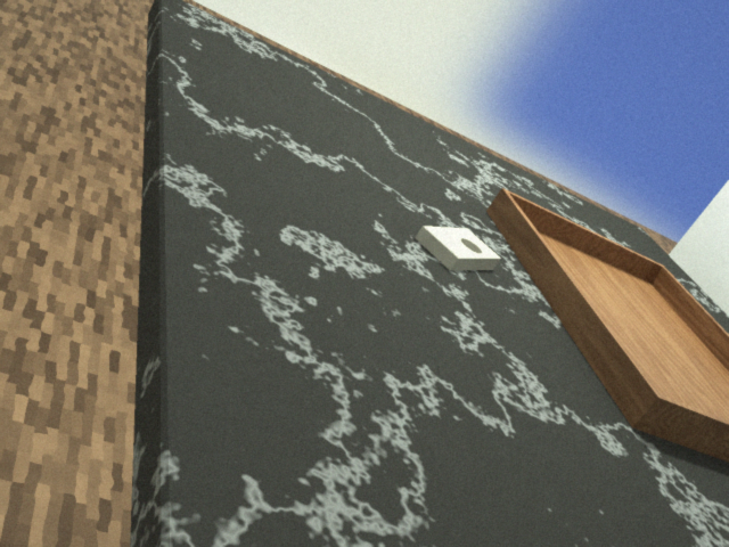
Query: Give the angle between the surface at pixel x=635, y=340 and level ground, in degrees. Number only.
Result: 0
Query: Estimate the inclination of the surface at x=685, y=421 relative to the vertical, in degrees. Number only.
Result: 0
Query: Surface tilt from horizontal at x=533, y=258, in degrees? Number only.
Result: 90
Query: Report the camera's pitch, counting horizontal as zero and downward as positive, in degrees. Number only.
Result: 23
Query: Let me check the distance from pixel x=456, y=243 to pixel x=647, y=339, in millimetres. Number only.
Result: 193
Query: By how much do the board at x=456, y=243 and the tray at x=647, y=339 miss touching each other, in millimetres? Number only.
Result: 46
